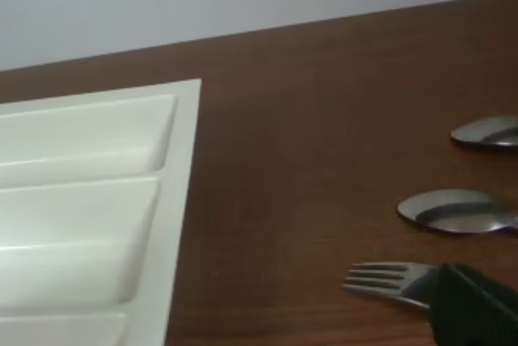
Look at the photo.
### Is the fork at (399,281) further left than the gripper is? Write 1 for yes and 0 for no.
0

### Is the metal spoon at (464,211) further left than the gripper is? Write 1 for yes and 0 for no.
0

### How far forward, along the gripper's axis, is the fork at (399,281) from the tips of the jaws? (Unit: millimeters) Use a full sentence.
For the fingertips to be even with the fork at (399,281), the arm must advance 138 mm.

### Forward distance along the gripper's axis, fingertips to the metal spoon at (464,211)? (Unit: millimeters) Use a full sentence.
The fingertips would draw even with the metal spoon at (464,211) after a forward move of 181 mm.

